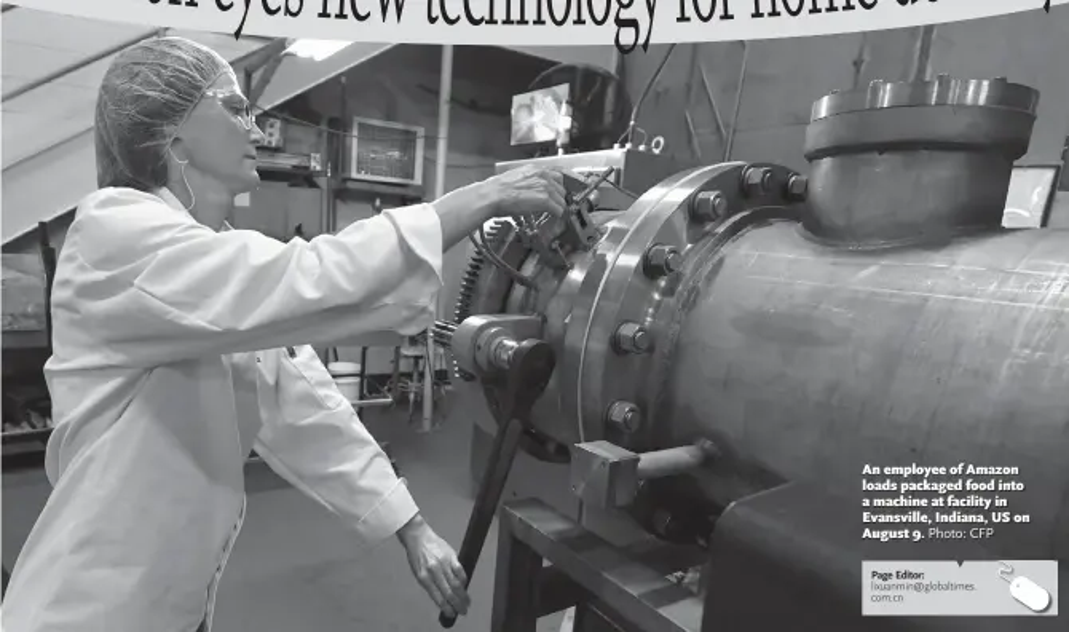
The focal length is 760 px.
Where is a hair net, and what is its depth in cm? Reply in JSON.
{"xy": [149, 107], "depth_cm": 124.2}
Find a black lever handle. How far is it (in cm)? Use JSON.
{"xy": [503, 449], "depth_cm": 123.4}
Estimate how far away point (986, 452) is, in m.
0.87
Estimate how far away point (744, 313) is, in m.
1.13
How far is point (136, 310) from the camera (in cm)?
100.3
